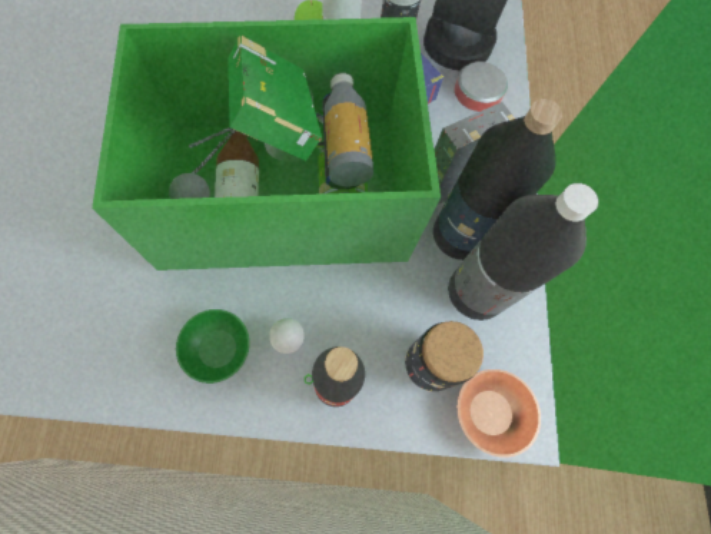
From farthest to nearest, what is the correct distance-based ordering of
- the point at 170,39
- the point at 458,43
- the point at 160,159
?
the point at 458,43
the point at 160,159
the point at 170,39

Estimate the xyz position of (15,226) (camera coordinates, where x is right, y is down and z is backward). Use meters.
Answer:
(-0.529, -0.062, -0.720)

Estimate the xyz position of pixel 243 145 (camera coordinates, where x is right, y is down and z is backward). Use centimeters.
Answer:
(-17.1, -18.6, -72.2)

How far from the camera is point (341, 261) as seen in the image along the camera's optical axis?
72.2 cm

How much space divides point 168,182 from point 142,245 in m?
0.171

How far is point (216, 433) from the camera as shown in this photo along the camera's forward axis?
0.649 metres

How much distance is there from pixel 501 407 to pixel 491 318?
0.402ft

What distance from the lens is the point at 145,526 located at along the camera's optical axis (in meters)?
0.704

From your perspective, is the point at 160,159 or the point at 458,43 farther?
the point at 458,43

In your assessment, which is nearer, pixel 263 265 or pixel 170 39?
pixel 170 39

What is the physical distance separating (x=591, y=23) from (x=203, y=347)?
2.238 metres

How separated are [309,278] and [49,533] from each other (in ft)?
1.526

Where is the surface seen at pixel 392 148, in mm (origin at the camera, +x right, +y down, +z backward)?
(61, -195, -788)

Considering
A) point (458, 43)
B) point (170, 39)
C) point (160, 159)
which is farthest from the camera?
point (458, 43)

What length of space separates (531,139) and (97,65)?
75.7 cm

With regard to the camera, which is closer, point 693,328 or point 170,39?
point 170,39

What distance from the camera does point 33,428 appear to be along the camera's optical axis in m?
1.467

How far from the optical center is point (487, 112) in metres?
0.624

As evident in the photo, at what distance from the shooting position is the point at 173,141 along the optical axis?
2.560ft

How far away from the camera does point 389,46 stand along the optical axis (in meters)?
0.649

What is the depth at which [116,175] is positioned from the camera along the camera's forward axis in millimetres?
550

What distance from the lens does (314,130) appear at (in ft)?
1.749

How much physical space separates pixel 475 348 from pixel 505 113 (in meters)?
0.302
